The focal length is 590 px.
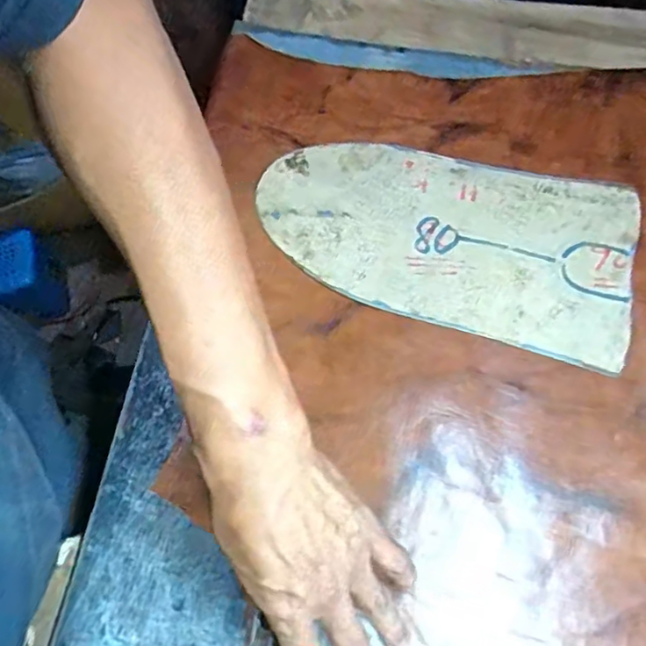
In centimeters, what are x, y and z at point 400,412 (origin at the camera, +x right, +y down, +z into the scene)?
(5.5, 6.3, 41.5)

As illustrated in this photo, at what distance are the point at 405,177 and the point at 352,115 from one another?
0.268 ft

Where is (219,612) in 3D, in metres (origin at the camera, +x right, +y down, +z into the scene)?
(-0.064, 0.179, 0.365)

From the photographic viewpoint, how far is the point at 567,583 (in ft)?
1.205

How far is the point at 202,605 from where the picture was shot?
1.204 ft

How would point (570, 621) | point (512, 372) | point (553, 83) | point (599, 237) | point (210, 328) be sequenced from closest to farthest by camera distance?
point (210, 328) → point (570, 621) → point (512, 372) → point (599, 237) → point (553, 83)

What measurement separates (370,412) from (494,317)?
0.118m

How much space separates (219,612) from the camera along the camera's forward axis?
0.365 meters

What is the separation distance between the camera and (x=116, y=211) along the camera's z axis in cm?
25.5

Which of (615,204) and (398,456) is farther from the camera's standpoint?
(615,204)

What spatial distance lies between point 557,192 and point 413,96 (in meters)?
0.152

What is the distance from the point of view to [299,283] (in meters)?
0.456

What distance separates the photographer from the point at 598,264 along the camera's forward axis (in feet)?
1.506

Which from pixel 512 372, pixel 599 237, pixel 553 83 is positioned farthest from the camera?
pixel 553 83

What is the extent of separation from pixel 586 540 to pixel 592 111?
0.350 metres

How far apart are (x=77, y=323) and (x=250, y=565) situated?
319 mm

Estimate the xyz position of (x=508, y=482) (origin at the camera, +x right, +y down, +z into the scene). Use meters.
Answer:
(0.124, 0.107, 0.394)

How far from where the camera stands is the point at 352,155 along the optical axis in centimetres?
49.7

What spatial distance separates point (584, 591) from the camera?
365 millimetres

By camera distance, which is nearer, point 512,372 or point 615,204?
point 512,372

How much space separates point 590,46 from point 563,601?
47.4 centimetres

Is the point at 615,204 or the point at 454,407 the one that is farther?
the point at 615,204

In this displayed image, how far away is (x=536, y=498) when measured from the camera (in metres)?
0.389
